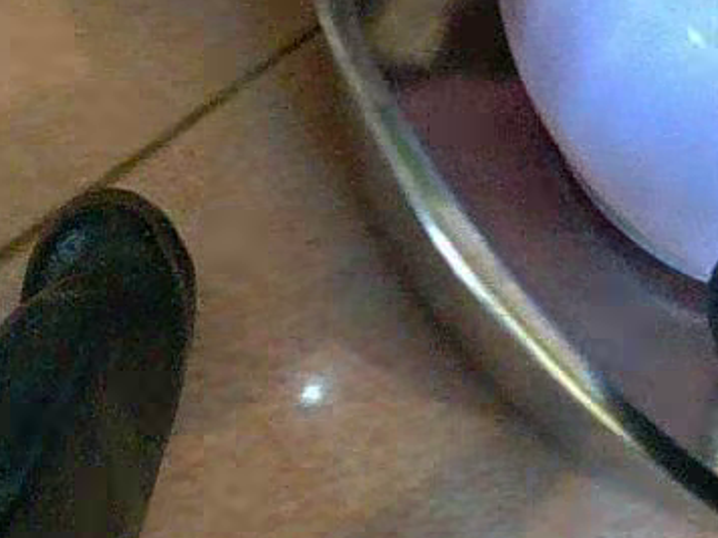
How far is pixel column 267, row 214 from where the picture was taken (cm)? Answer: It's roughly 12.8 centimetres from the lens.
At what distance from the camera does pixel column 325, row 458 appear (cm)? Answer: It's roughly 11.0 centimetres from the lens.
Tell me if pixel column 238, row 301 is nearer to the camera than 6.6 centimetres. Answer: No.
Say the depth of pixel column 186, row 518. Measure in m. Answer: That's 0.099 metres.
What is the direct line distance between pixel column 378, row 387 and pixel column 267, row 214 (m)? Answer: Looks like 0.032 metres.
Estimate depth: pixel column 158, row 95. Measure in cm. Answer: Looks like 13.2 centimetres.
